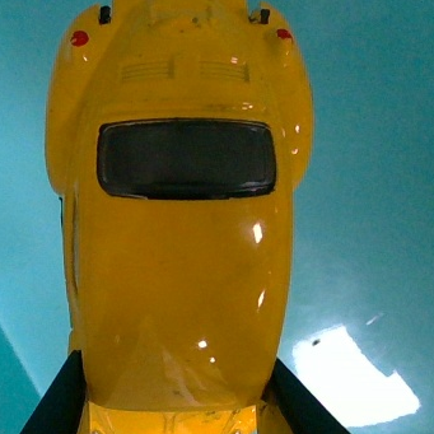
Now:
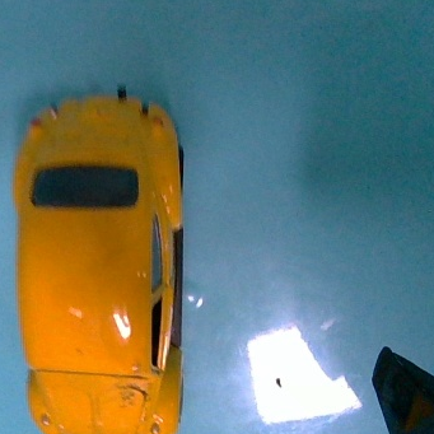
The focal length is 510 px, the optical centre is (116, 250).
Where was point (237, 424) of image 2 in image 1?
hidden
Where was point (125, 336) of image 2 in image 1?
moved
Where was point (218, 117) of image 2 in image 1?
hidden
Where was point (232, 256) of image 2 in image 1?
hidden
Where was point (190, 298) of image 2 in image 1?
hidden
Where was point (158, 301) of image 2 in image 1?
moved
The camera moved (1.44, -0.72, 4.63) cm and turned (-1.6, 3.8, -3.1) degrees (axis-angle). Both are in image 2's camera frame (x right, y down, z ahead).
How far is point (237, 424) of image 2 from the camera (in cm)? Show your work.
Same point in image 1: hidden, so can't triangulate
Depth by eye ≈ 16.9 cm
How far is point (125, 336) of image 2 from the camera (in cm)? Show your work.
Same point in image 1: it moved, so can't triangulate
Depth by eye ≈ 12.1 cm
